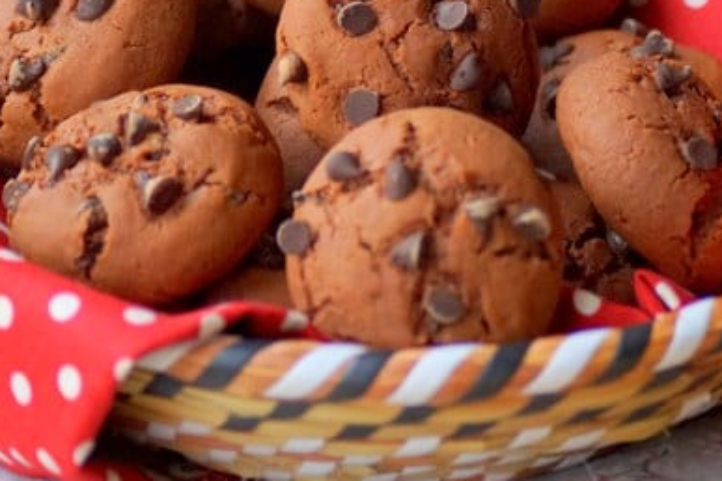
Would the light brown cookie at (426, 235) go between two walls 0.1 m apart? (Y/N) Y
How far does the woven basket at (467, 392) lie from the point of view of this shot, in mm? ~473 mm
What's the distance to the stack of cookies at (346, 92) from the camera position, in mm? ~534 mm
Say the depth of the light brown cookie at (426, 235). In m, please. ~0.491 m
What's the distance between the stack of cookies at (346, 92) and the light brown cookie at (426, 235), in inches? ~2.0 in
